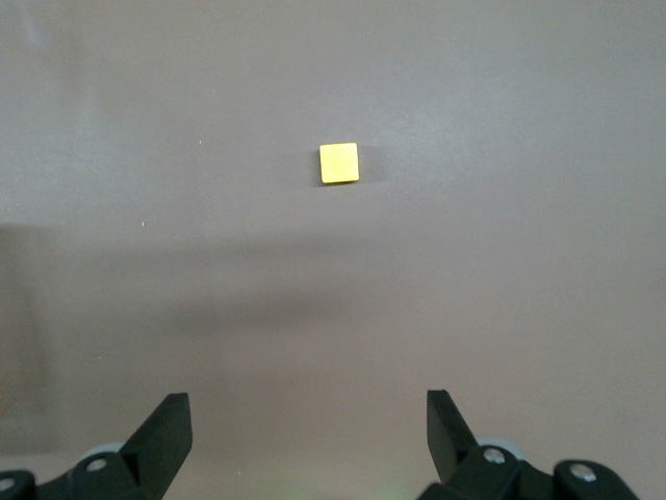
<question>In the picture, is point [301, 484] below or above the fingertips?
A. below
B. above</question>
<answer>A</answer>
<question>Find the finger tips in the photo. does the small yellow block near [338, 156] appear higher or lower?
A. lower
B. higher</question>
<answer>B</answer>
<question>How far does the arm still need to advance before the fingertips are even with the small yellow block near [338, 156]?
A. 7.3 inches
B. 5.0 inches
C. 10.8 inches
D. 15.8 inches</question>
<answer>D</answer>
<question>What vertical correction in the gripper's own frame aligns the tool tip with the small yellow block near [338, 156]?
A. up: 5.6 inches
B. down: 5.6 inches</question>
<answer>A</answer>
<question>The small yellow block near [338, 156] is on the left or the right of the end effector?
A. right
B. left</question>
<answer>A</answer>
